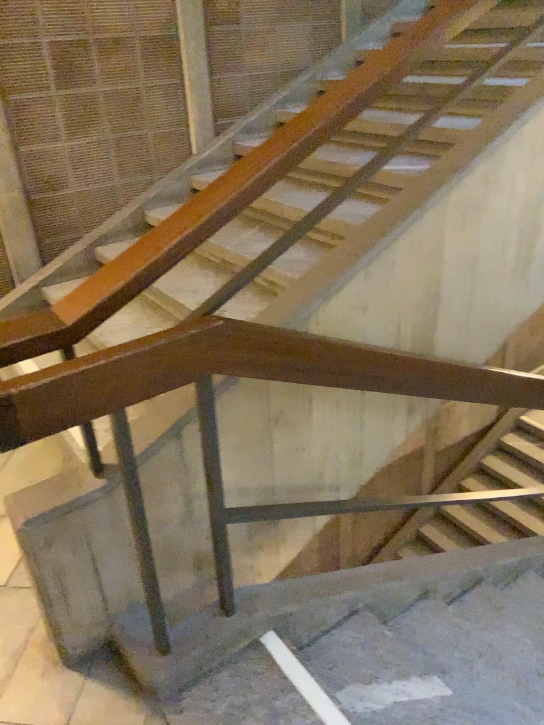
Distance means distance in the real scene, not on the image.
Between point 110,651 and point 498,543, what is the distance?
157 cm

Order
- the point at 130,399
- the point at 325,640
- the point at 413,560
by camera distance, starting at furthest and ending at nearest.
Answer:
the point at 413,560, the point at 325,640, the point at 130,399

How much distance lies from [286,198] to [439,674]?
2.10 meters

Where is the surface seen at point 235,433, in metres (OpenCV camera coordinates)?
(-0.10, 0.21, 1.63)

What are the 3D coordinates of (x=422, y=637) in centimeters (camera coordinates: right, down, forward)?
(48, 90, 191)

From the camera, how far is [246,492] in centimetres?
172

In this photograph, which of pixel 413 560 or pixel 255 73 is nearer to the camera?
pixel 413 560

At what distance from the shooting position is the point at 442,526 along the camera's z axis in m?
2.39

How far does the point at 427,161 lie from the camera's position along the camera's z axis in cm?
263

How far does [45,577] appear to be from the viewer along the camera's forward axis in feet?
4.80

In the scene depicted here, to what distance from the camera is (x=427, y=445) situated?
210 cm

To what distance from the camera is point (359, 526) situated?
88.3 inches

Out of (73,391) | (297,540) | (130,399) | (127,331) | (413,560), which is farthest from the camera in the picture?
(127,331)

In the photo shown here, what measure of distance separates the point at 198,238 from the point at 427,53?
82 cm

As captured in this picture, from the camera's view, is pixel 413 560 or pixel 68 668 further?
pixel 413 560

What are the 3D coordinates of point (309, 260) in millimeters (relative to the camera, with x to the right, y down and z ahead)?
(165, -409, 2611)

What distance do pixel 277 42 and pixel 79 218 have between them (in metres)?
1.71

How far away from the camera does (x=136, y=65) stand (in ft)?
11.0

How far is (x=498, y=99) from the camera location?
2490 millimetres

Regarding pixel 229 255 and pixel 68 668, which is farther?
pixel 229 255

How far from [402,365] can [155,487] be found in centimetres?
72

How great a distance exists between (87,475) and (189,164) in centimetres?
243

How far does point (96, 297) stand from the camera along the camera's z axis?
129 cm
